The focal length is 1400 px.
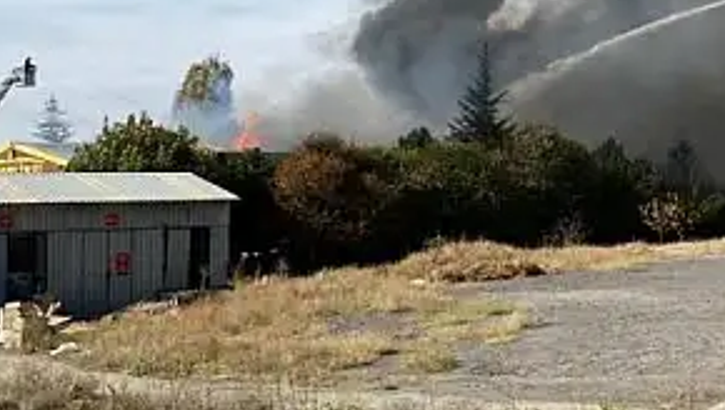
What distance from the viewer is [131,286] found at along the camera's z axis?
33686 mm

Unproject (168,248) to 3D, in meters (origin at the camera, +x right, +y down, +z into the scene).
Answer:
(-4.56, 1.02, 34.61)

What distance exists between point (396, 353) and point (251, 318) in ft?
17.2

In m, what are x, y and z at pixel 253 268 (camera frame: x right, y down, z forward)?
(-2.92, 1.72, 39.40)

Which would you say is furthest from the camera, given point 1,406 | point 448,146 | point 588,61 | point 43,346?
point 588,61

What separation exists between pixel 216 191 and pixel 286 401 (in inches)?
803

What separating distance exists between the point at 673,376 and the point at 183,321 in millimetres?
11167

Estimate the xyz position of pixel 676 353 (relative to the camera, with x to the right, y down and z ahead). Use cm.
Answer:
(475, 228, 2112)

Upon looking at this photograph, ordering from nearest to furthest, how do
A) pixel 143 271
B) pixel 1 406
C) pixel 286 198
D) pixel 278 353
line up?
1. pixel 1 406
2. pixel 278 353
3. pixel 143 271
4. pixel 286 198

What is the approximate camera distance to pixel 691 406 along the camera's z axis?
1464cm

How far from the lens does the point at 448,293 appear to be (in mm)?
33593

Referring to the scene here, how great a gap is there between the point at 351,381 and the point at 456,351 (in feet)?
11.7

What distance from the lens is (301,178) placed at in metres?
41.5

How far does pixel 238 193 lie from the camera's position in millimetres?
40749

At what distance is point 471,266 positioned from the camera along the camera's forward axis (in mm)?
38057

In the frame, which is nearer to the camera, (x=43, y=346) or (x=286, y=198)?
(x=43, y=346)

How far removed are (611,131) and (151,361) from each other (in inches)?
1774

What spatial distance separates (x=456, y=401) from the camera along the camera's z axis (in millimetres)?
16476

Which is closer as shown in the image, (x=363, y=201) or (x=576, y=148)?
(x=363, y=201)

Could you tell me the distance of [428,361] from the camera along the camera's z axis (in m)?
20.8

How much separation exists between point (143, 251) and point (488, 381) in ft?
54.6

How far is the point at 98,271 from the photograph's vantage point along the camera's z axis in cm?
3321

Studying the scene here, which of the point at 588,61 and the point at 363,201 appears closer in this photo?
the point at 363,201
